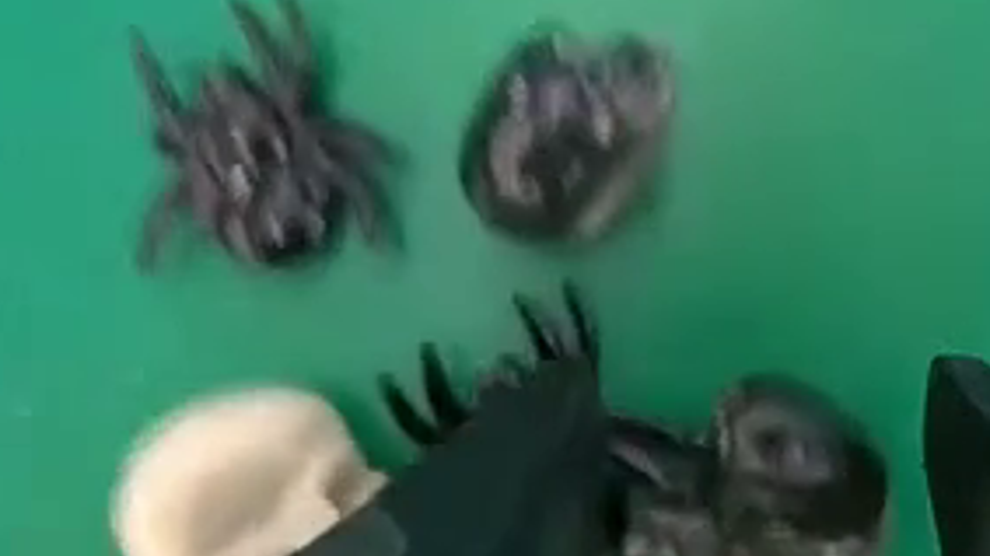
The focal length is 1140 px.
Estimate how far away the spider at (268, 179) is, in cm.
11.5
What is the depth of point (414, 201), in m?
0.111
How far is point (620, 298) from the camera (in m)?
0.109
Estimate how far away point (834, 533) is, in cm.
10.4
